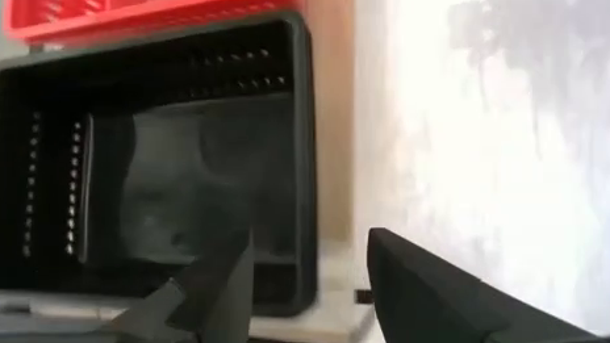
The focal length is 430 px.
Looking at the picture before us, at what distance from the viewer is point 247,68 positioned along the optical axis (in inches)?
7.55

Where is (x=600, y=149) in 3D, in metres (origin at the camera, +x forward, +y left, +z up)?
(0.322, -0.213, 0.016)

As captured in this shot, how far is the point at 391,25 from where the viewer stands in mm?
371

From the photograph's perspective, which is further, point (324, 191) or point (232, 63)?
point (324, 191)

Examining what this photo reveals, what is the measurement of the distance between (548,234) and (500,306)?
296 millimetres

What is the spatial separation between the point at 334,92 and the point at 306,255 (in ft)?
0.323

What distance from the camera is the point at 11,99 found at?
0.648ft

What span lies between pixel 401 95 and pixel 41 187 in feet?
0.898

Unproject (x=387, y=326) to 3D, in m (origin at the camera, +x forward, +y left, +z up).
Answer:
(0.094, -0.018, -0.034)

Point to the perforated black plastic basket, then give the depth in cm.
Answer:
(145, 160), 22.6 cm

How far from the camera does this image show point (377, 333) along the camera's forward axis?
1.127 feet

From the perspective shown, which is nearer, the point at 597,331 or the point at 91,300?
the point at 91,300

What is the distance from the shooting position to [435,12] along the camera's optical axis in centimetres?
36.3

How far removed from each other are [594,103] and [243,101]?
26.8cm

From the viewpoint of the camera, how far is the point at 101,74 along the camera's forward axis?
0.196 metres

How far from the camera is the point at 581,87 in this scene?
1.082 feet

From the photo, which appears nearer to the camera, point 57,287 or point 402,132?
point 57,287

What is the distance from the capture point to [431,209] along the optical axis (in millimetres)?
345
